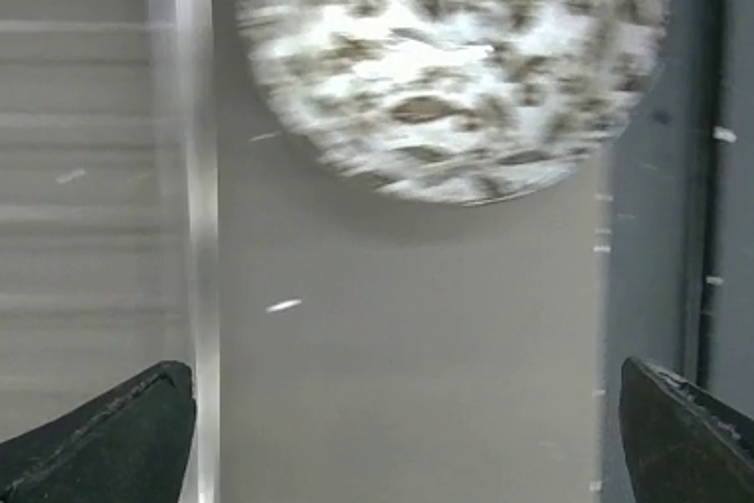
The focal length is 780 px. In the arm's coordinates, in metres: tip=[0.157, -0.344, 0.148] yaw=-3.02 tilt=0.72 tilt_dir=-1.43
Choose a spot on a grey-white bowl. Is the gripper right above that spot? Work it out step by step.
Grey-white bowl: pixel (454, 2)
Going straight down, the gripper lands at: (414, 276)
Gap right in the image ~ 0.014 m
Gap up in the image ~ 0.094 m
Image right, in the arm's axes = (cos(yaw), sin(yaw)) = (cos(-3.02), sin(-3.02)) = (-0.993, -0.121)
Image up, in the arm's axes = (-sin(yaw), cos(yaw)) = (0.121, -0.993)
Move = gap right * image right + gap up * image up = 0.014 * (-0.993, -0.121) + 0.094 * (0.121, -0.993) = (-0.003, -0.095) m
Goal = tip + move = (0.157, -0.344) + (-0.003, -0.095) = (0.154, -0.439) m
Length of the move = sqrt((-0.003)**2 + (-0.095)**2) = 0.095 m
Lined up (within 0.02 m)? 0.095 >= 0.02, so no
